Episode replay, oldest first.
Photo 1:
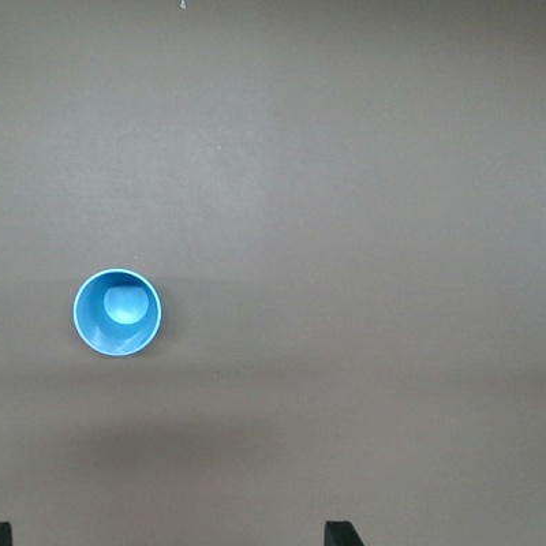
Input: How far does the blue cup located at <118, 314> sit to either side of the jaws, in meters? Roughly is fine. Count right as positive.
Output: -0.08
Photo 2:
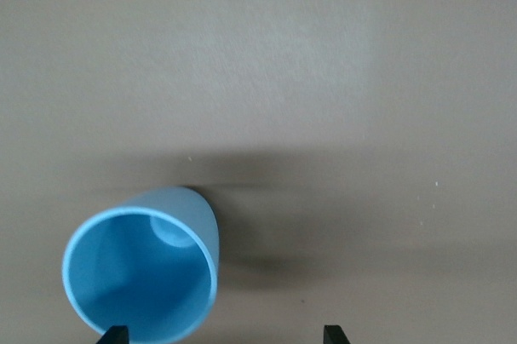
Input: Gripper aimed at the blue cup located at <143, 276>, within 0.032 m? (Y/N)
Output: N
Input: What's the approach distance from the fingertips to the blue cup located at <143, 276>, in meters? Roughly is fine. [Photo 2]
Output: 0.08
